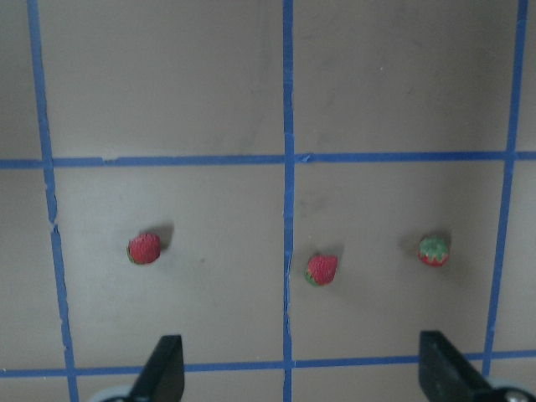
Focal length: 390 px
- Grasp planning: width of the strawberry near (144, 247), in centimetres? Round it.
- 3 cm
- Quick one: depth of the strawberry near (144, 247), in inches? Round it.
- 15 in
